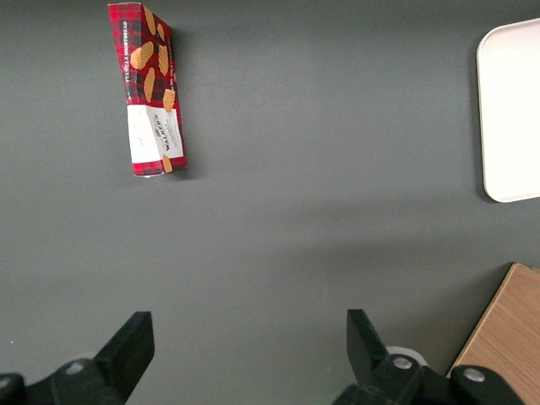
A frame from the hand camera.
Between point (67, 392) and point (515, 189), the more distant from the lens is point (515, 189).
Between point (311, 288) and point (487, 38), the distance is 47.1 centimetres.
Point (353, 144) sits 52.7 centimetres from the camera.
Relative to the camera, point (311, 288) sits at a depth of 57.7 centimetres.
Point (452, 360) has a depth from the camera of 59.7 centimetres.
The range from the camera to point (487, 38) is 48.8 centimetres.
Measured from the camera, point (291, 157) is 53.3 centimetres away.
The straight-line distance between point (515, 189) and point (353, 144) is 27.4 centimetres.
